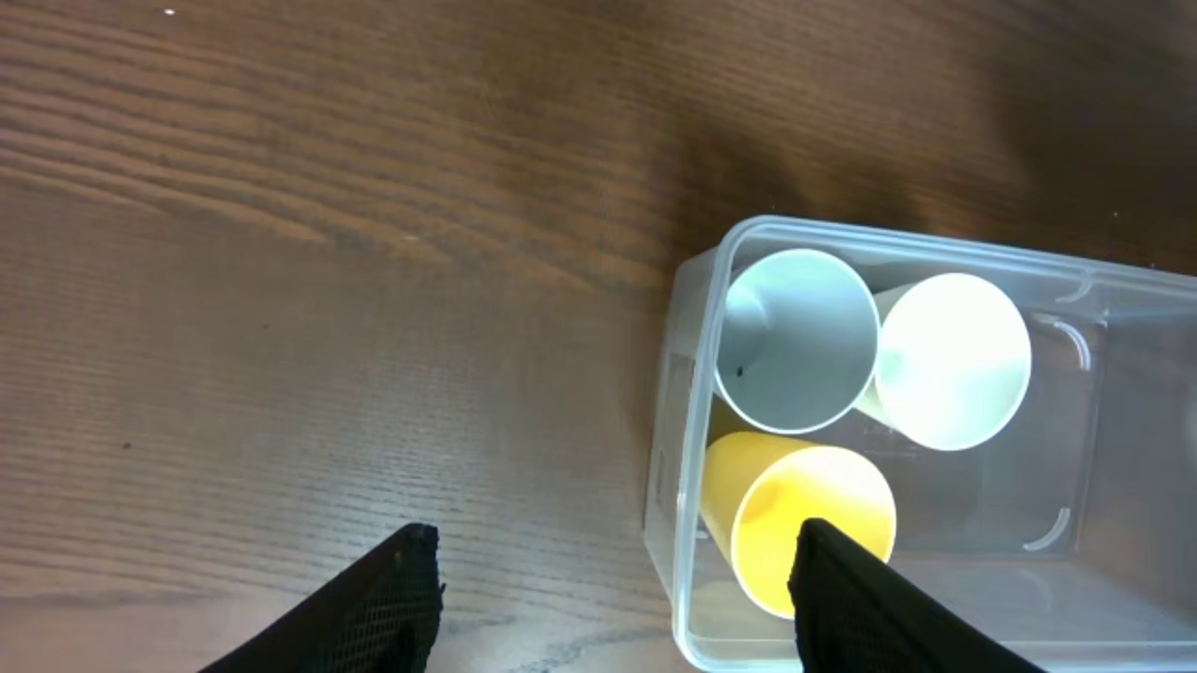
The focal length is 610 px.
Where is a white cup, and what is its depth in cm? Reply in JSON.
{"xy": [945, 393], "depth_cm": 27.7}
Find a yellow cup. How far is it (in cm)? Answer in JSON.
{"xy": [836, 485], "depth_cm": 27.7}
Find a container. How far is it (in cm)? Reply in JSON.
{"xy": [1044, 543], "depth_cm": 39.3}
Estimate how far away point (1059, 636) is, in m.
0.287
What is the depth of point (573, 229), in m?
0.323
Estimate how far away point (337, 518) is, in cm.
30.9
